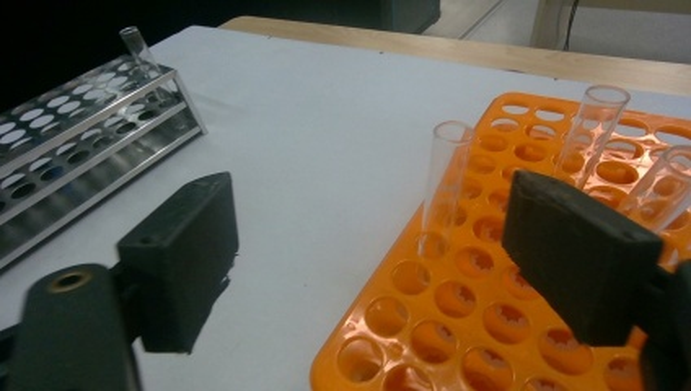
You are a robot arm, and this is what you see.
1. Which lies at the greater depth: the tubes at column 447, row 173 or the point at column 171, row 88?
The point at column 171, row 88.
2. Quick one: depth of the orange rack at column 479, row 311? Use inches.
Roughly 6.0 in.
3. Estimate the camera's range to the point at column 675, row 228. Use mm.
Roughly 164 mm.
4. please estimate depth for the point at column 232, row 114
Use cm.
Roughly 39.4 cm.
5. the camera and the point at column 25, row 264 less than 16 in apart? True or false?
True.
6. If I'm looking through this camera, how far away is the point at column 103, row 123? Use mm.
Roughly 319 mm.
